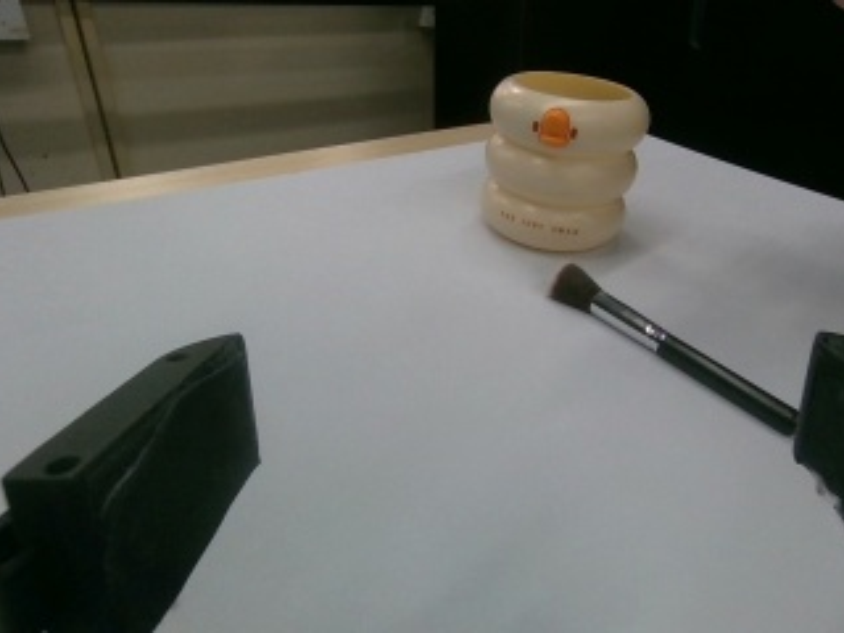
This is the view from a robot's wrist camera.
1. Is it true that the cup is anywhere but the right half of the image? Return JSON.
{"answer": "no"}
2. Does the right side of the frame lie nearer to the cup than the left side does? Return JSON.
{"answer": "yes"}
